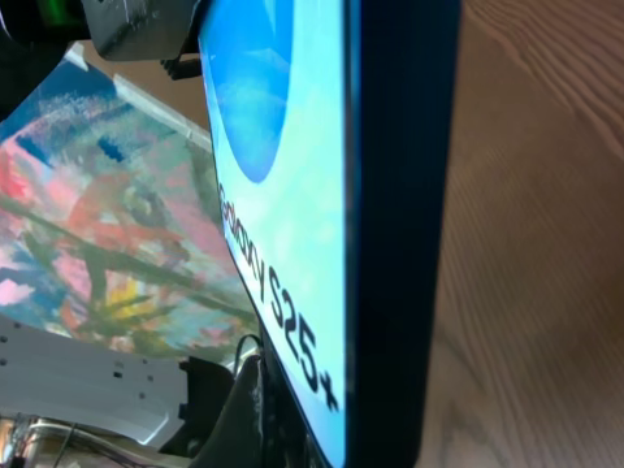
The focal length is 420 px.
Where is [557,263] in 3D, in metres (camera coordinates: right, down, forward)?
(0.201, 0.024, 0.366)

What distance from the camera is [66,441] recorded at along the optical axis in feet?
3.863

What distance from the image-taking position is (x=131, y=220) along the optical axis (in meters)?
0.977

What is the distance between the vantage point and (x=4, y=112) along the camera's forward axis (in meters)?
0.178

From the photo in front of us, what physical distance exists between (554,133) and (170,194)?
2.474ft

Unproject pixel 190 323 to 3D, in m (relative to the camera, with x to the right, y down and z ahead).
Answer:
(-0.383, 0.280, 1.298)

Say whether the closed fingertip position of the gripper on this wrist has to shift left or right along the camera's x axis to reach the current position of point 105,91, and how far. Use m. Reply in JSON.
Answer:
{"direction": "left", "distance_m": 0.374}

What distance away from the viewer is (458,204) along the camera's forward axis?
46.6 cm

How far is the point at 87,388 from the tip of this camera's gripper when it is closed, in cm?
29.9

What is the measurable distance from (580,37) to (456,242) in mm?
243

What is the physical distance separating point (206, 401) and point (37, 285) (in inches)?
38.39

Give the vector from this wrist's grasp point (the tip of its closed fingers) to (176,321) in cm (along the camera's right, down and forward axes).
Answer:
(-41.6, 24.0, 119.0)

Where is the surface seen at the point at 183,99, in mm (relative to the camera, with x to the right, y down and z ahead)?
(-242, -254, 775)

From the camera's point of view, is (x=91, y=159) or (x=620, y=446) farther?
(x=91, y=159)

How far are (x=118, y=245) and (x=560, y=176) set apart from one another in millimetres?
954

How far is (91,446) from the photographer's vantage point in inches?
47.43

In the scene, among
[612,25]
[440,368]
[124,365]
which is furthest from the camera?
[612,25]

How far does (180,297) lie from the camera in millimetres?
1202

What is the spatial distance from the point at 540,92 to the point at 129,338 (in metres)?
1.294

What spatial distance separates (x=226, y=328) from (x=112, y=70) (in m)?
0.861

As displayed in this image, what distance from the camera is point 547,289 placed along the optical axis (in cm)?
36.2

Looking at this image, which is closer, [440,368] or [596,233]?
[596,233]

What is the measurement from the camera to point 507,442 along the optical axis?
0.331m

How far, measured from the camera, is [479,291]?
40.4 cm

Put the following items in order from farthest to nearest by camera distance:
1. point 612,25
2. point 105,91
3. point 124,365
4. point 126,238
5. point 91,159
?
point 126,238 > point 91,159 > point 105,91 > point 612,25 > point 124,365

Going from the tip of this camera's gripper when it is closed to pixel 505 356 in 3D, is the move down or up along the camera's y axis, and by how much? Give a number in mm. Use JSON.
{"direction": "down", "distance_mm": 66}

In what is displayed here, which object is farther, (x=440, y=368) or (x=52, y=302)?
(x=52, y=302)
